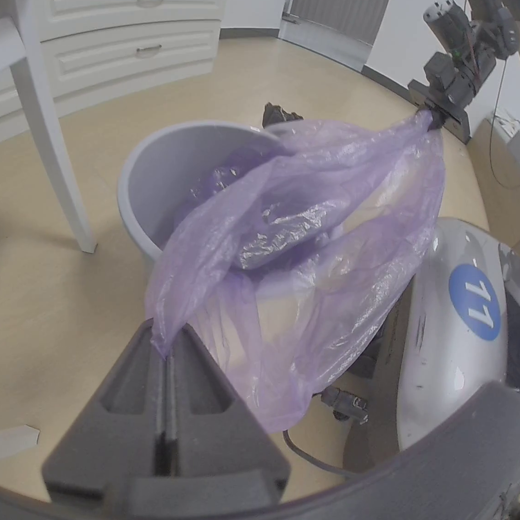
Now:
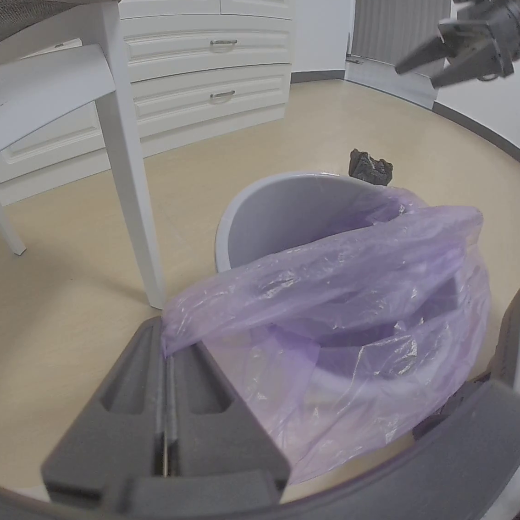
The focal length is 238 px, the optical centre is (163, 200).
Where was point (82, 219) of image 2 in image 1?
[12, 179]
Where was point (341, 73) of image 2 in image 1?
[275, 31]
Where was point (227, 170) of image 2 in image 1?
[152, 123]
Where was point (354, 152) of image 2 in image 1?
[268, 106]
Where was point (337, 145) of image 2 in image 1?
[259, 99]
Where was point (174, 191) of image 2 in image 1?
[100, 145]
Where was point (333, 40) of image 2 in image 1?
[270, 0]
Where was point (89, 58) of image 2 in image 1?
[1, 31]
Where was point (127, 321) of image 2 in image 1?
[62, 268]
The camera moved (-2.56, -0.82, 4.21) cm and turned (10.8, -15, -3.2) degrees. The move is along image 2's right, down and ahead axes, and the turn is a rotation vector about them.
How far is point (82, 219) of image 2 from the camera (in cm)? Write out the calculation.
In image 1: (12, 179)
Lens distortion: too large to triangulate
Depth ≈ 59.9 cm
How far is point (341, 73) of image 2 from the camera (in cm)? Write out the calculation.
In image 1: (275, 31)
Lens distortion: too large to triangulate
Depth ≈ 187.7 cm
